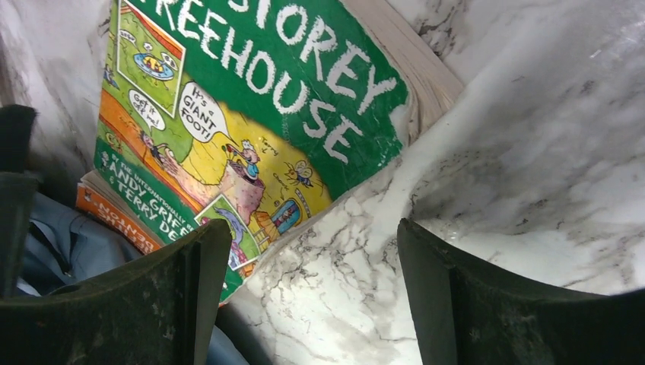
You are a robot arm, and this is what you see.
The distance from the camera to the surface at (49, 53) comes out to 22 centimetres.
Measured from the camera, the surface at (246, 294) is 27 centimetres away.
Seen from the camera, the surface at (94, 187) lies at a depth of 22 centimetres.
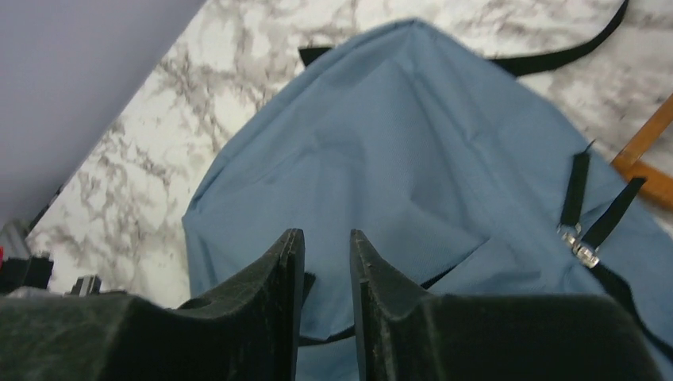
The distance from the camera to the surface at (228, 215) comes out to 29 centimetres.
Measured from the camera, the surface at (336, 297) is 22 centimetres away.
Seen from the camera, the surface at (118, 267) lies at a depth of 44 centimetres.
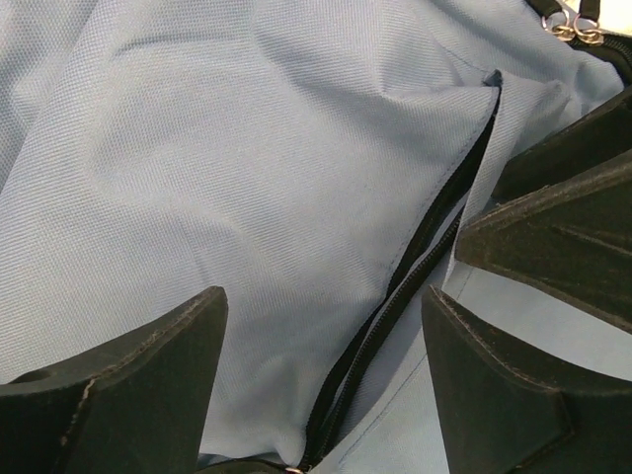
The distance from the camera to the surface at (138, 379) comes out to 8 centimetres.
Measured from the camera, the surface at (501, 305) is 22 centimetres away.
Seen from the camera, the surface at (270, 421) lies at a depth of 19 centimetres.
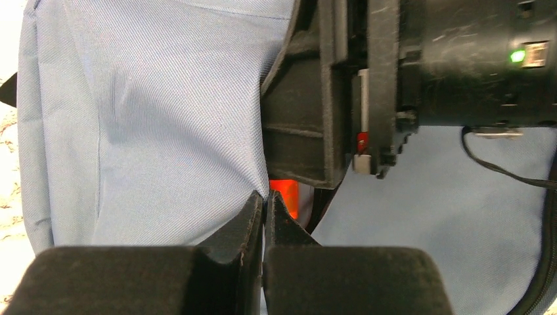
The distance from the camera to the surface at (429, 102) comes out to 11 centimetres.
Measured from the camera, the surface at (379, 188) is 24 centimetres away.
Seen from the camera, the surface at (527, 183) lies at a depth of 21 centimetres.
